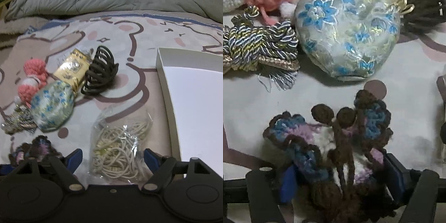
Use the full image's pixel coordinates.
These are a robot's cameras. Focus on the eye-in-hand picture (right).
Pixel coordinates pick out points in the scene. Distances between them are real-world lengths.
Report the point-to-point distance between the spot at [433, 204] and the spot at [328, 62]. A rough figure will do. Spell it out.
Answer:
thirteen centimetres
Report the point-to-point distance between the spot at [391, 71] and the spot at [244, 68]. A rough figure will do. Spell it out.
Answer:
thirteen centimetres
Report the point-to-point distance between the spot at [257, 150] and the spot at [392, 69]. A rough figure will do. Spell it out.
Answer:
fourteen centimetres
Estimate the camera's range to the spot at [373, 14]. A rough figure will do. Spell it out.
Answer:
nineteen centimetres
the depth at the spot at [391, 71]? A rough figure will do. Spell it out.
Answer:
twenty-one centimetres
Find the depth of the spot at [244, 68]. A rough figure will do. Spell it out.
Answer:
eighteen centimetres
